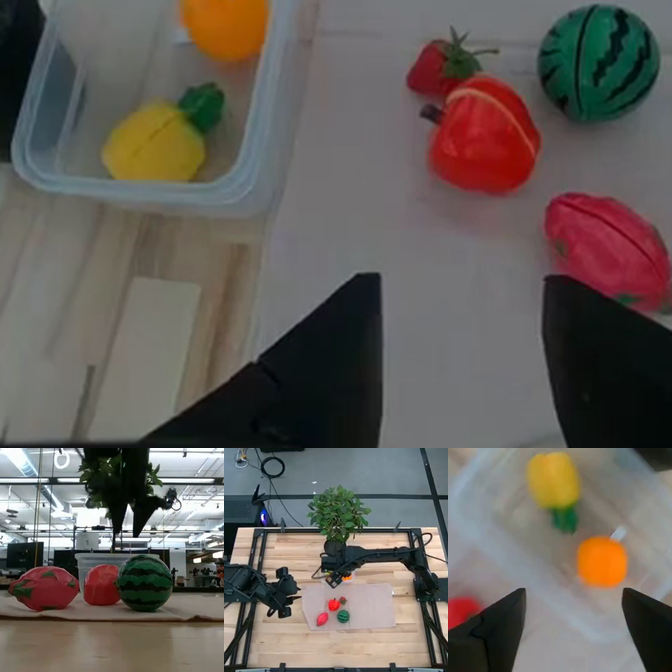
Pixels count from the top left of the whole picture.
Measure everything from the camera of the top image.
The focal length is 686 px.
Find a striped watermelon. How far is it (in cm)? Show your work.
Pixel: (598, 60)
Edge pixels: (555, 105), (640, 20)
Size in the image = sqrt((640 - 555)^2 + (105 - 20)^2) = 120 px
True size: about 6.0 cm
Depth = focal length * true size / size in the image = 686 * 6.0 / 120 = 34.3 cm
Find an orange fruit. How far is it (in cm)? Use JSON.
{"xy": [225, 16], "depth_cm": 38.6}
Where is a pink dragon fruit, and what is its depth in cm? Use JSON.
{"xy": [615, 247], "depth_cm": 32.6}
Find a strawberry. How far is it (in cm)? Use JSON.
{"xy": [444, 66], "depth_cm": 38.4}
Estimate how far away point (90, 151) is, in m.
0.420
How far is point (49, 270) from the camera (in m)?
0.397
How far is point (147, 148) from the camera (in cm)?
36.3
